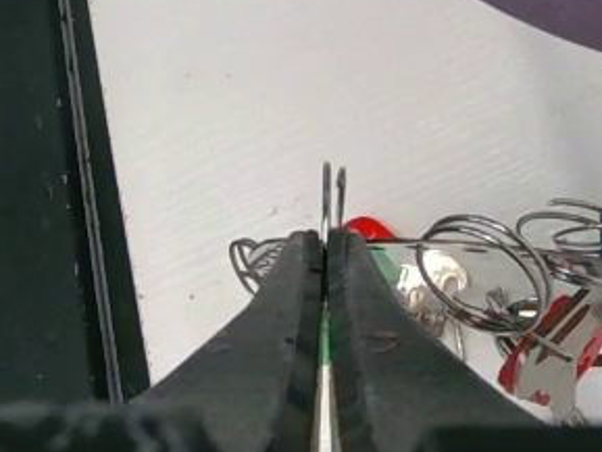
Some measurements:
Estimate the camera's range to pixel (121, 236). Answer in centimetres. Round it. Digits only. 40
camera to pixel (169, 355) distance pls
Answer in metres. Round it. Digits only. 0.37
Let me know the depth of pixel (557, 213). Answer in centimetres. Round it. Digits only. 32
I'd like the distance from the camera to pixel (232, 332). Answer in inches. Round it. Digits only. 4
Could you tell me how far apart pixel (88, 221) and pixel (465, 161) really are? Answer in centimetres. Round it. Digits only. 17
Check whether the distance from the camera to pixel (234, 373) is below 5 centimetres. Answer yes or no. No
